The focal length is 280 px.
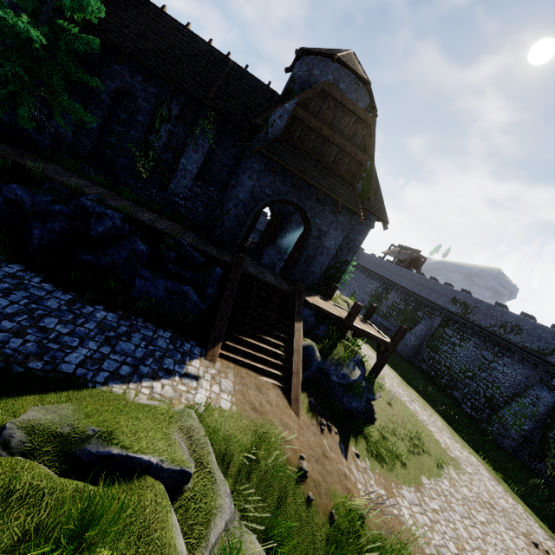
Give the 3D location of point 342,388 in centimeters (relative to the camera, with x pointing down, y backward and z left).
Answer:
(475, -1182, -275)

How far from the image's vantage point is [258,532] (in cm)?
530

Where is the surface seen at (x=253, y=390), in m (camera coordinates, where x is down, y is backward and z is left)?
(3.31, -8.11, 0.70)

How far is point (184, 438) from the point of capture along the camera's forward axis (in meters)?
4.94

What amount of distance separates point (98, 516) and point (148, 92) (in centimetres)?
1682

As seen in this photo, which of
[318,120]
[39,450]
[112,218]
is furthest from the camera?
[318,120]

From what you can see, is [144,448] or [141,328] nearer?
[144,448]

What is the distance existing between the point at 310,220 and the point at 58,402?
1187cm

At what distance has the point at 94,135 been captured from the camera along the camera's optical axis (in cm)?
1400

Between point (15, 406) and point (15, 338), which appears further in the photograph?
point (15, 338)

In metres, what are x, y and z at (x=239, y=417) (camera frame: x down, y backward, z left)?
(3.47, -6.87, 0.93)

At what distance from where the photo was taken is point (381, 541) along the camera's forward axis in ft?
25.6

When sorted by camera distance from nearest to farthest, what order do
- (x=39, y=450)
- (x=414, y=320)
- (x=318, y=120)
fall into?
(x=39, y=450)
(x=318, y=120)
(x=414, y=320)

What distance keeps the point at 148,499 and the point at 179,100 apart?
1627 cm

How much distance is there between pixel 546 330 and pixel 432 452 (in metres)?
18.0

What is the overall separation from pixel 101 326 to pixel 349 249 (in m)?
14.9

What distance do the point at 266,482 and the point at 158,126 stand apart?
626 inches

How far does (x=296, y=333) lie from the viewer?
10.7 meters

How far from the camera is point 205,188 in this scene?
51.4ft

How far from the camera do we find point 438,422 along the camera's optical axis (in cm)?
1930

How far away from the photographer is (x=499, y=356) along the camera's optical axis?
2636 centimetres

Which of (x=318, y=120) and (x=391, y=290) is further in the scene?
(x=391, y=290)

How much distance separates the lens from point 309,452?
7.74m
